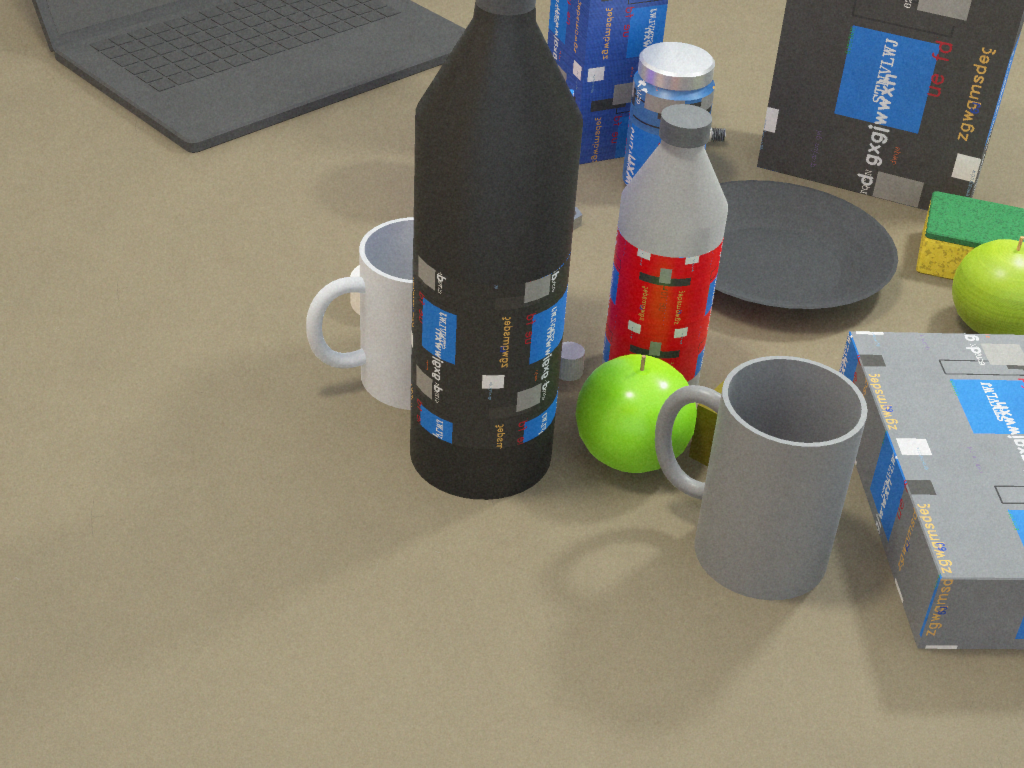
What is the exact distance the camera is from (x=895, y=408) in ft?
2.893

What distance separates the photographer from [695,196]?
875 mm

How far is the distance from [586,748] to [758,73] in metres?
0.792

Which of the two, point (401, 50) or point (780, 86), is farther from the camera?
point (401, 50)

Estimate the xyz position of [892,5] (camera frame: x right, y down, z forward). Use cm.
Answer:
(28.2, -28.1, 109.3)

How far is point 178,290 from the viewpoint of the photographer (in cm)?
103.2

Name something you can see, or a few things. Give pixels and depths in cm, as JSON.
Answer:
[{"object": "mug", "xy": [768, 478], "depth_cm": 77.5}, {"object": "laptop", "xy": [240, 56], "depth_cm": 129.2}]

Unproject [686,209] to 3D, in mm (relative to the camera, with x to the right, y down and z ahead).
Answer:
(104, -104, 875)

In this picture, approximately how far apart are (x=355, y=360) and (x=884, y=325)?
38.0 centimetres

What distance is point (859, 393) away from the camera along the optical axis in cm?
79.5

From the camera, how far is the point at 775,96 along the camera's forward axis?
3.846ft

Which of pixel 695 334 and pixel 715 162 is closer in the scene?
pixel 695 334

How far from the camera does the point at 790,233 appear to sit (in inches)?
44.43

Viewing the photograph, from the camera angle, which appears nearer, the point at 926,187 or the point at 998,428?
the point at 998,428

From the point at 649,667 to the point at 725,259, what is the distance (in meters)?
0.403

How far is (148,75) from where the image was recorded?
4.117ft

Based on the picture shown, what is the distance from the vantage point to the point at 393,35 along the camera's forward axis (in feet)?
4.412

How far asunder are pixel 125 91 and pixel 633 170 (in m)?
0.433
